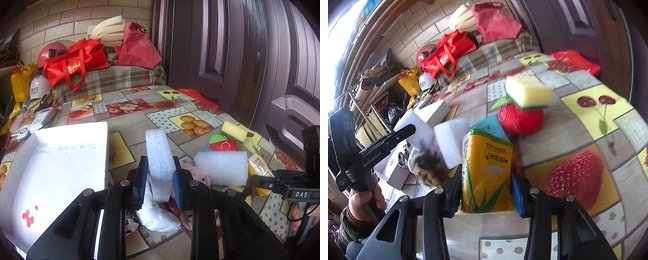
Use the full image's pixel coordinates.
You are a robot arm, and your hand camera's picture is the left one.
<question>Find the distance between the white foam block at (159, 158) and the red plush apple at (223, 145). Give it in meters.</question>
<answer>0.18 meters</answer>
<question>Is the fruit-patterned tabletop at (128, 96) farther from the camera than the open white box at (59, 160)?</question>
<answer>yes</answer>
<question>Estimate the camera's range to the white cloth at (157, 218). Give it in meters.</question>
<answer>0.11 meters</answer>
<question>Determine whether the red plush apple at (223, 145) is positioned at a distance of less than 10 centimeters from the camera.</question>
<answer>no</answer>
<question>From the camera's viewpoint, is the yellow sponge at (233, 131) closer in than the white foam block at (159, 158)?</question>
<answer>no</answer>
